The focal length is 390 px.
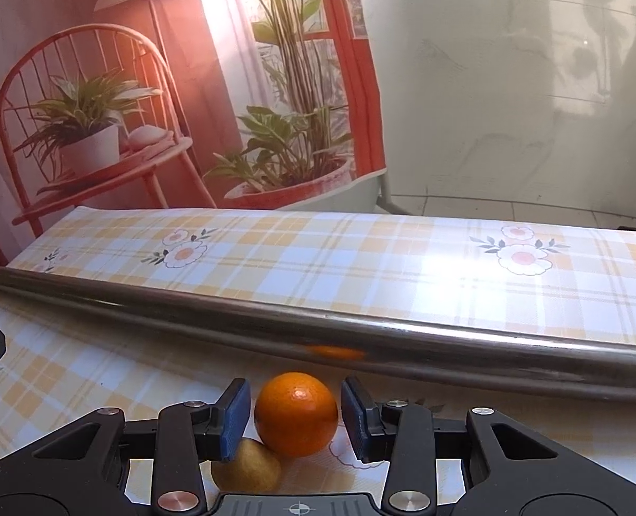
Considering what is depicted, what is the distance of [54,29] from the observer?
60.5 centimetres

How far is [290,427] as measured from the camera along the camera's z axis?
15.1 cm

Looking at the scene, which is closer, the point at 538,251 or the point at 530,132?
the point at 538,251

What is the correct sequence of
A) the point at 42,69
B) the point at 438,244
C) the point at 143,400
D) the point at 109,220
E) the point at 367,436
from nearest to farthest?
the point at 367,436 < the point at 143,400 < the point at 438,244 < the point at 109,220 < the point at 42,69

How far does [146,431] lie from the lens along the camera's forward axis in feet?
0.268

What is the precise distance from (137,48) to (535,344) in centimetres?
90.3

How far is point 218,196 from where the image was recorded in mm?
974

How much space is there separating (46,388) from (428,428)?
27.2 cm

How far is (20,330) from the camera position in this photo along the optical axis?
0.292 m

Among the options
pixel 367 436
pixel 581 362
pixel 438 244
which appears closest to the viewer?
pixel 367 436

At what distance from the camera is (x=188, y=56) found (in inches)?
30.72

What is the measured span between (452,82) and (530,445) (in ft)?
4.036

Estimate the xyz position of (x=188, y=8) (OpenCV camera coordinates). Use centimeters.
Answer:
(-27.7, -57.2, 72.3)

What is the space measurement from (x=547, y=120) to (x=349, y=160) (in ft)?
2.232

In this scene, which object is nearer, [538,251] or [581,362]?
[581,362]

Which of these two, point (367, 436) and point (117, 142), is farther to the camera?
point (117, 142)

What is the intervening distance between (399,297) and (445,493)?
0.440ft

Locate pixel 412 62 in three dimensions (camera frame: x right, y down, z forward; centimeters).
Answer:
(29.3, -60.3, 107.9)

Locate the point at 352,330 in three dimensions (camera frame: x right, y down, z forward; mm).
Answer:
(17, 36, 192)

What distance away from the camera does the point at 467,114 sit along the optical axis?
1.131 m

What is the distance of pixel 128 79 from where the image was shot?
0.745m

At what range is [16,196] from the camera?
73.0cm

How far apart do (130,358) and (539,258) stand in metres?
0.295
